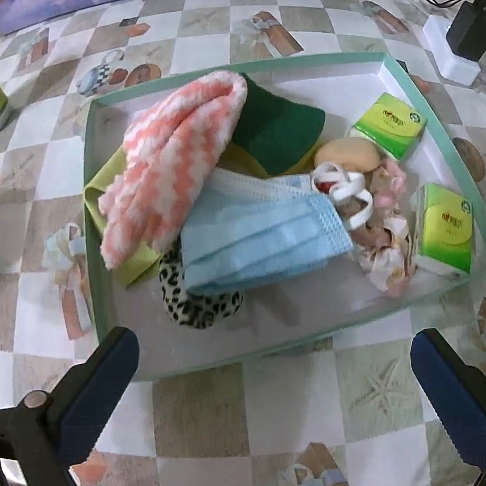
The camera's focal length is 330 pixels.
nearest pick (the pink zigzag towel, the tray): The pink zigzag towel.
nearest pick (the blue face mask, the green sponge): The blue face mask.
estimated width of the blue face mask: 8 cm.
